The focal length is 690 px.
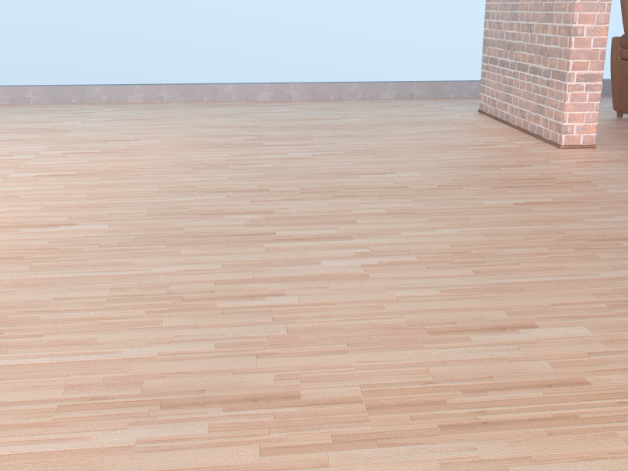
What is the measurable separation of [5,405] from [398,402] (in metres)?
0.78

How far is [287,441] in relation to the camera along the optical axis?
1.27 m

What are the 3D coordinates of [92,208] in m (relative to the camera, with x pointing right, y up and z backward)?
(-0.86, 0.11, -2.71)

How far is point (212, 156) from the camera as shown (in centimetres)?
363

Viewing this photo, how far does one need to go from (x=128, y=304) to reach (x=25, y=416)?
52 cm

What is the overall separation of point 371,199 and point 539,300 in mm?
1078

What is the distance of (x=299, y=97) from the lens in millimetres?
5767

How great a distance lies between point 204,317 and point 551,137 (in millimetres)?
2801

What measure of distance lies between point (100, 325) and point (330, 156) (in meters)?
2.08

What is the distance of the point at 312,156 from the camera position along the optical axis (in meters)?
3.61

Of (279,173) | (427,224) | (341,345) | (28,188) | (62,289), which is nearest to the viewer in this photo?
(341,345)

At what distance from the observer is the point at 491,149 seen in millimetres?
3767

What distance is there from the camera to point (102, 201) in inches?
110

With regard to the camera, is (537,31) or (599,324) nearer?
(599,324)

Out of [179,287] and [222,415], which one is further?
[179,287]

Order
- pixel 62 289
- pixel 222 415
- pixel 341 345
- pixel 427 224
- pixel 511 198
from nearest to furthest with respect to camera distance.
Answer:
pixel 222 415, pixel 341 345, pixel 62 289, pixel 427 224, pixel 511 198

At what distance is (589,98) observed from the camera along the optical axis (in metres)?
3.72

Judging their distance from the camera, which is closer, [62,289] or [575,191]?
[62,289]

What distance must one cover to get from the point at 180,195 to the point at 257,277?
99 cm

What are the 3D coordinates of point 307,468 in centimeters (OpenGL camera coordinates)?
(-1, -40, -119)

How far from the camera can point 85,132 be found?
4306 millimetres

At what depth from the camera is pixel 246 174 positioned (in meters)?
3.23

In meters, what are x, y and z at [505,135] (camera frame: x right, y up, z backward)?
(1.18, 0.62, -4.20)
